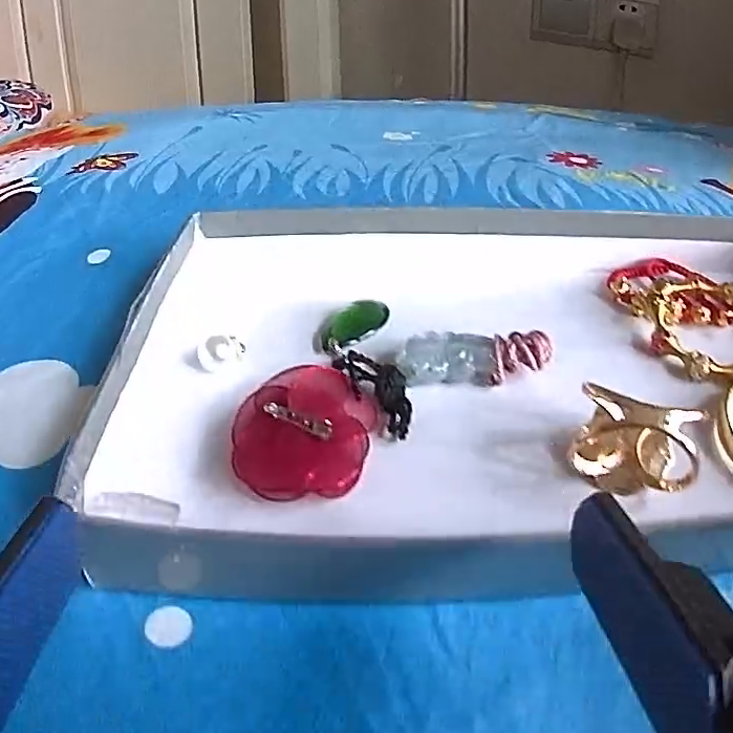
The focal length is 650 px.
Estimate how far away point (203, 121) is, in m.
0.483
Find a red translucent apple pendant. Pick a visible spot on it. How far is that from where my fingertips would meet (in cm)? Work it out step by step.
Where the fingertips would meet: pixel (325, 498), depth ≈ 13.1 cm
Red translucent apple pendant: pixel (303, 427), depth ≈ 17.9 cm
Ahead = object depth - fingertip depth = 17.9 - 13.1 = 4.8 cm
Right of the fingertips ≈ -0.6 cm
Down from the fingertips ≈ -0.8 cm
Total distance = √(ahead² + right² + down²) = √(4.8² + (-0.6)² + (-0.8)²) = 4.9 cm
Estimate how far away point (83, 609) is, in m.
0.156
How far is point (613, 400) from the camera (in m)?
0.186
